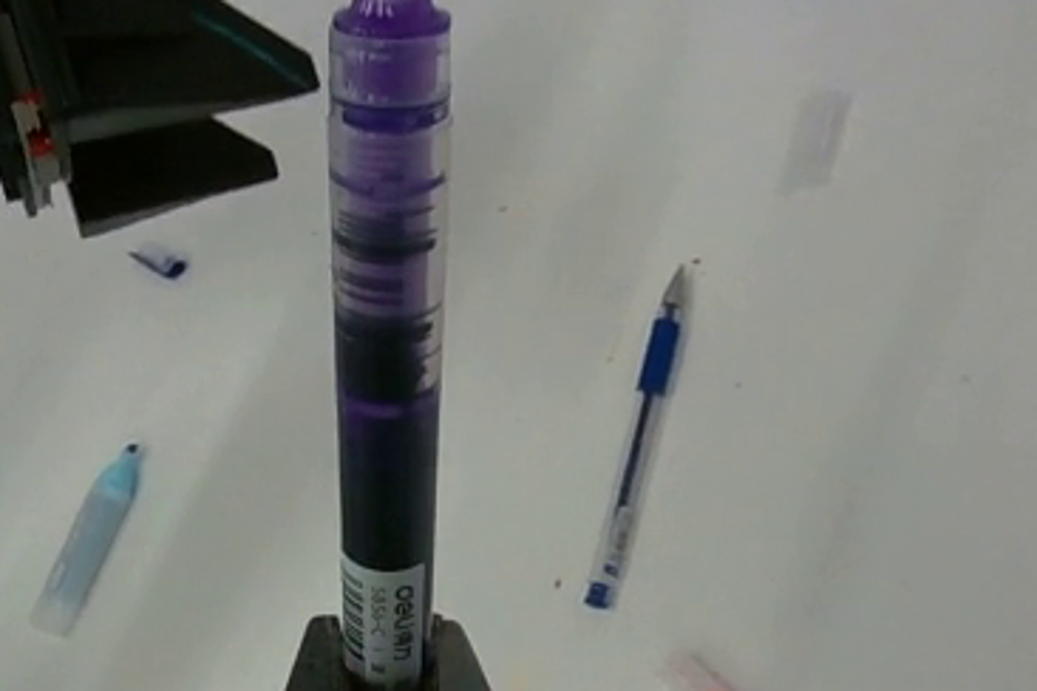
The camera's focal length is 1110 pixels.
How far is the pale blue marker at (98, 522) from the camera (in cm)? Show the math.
Real size ≈ 10.3 cm
Opposite edges: (48, 628), (137, 442)
Size in the image = sqrt((137 - 48)^2 + (628 - 442)^2) = 206 px
Distance from the camera = focal length * real size / size in the image = 1110 * 10.3 / 206 = 55.5 cm
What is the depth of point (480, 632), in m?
0.42
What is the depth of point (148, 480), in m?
0.56
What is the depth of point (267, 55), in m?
0.34
